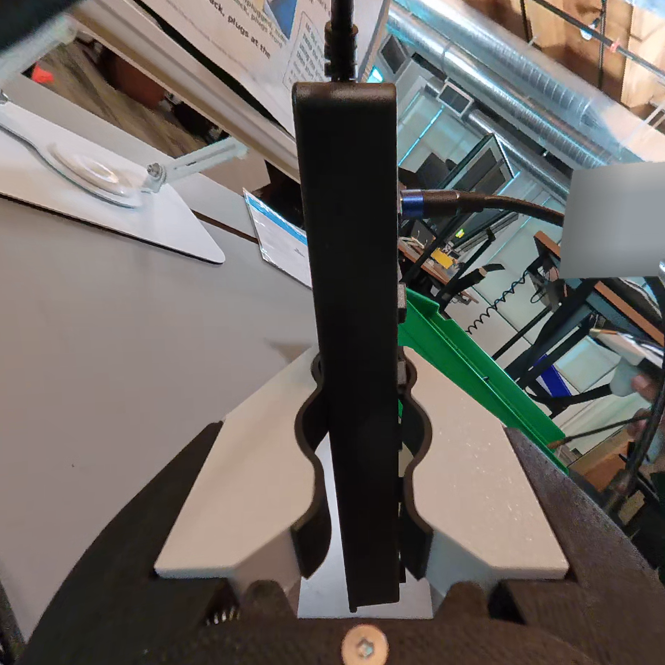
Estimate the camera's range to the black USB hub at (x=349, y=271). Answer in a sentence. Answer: The depth of the black USB hub at (x=349, y=271) is 9.3 centimeters.
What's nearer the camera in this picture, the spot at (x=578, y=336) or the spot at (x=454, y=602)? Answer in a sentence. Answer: Between the spot at (x=454, y=602) and the spot at (x=578, y=336), the nearer to the camera turns out to be the spot at (x=454, y=602).
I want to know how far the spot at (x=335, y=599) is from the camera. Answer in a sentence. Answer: The spot at (x=335, y=599) lies at roughly 19.4 centimeters from the camera.
